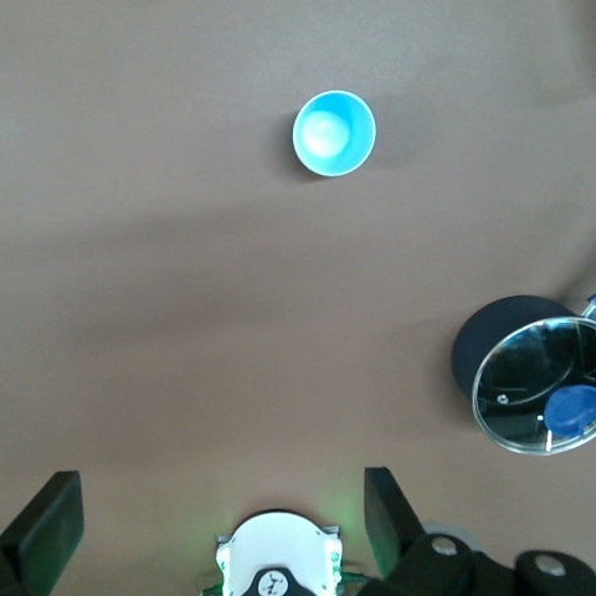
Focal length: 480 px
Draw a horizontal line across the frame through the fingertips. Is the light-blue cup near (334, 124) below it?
No.
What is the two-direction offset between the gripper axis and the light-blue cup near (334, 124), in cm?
Right by 9.8 centimeters; up by 20.6 centimeters.
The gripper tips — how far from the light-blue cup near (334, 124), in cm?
About 44.0 centimeters.
